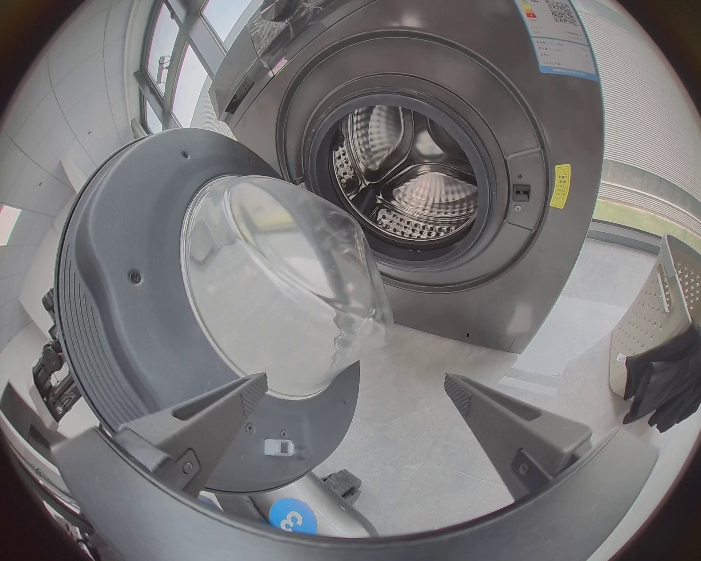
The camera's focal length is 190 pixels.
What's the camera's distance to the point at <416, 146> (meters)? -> about 0.420 m
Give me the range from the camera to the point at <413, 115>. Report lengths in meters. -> about 0.356 m
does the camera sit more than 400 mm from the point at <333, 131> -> no
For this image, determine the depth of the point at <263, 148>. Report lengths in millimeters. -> about 320 mm
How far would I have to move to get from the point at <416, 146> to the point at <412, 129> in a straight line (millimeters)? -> about 47 mm
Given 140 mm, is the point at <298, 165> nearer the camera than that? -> no
